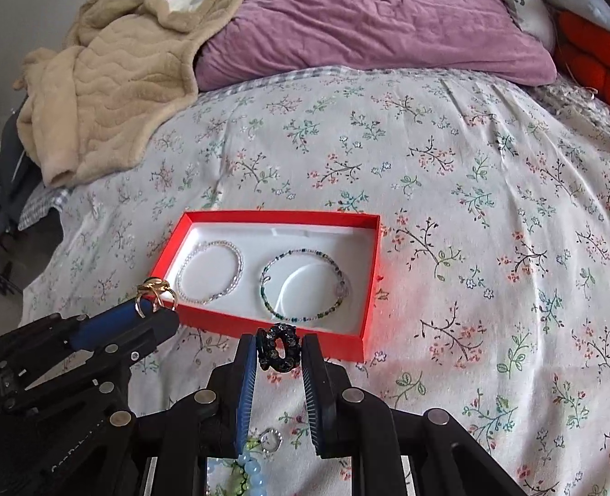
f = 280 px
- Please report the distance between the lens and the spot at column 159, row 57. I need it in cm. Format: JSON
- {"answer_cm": 45.7}
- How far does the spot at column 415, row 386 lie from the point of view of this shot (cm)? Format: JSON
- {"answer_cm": 16.5}
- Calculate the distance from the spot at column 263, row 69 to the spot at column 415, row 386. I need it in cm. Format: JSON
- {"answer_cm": 60.5}
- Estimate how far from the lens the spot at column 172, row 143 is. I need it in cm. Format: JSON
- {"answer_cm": 41.9}
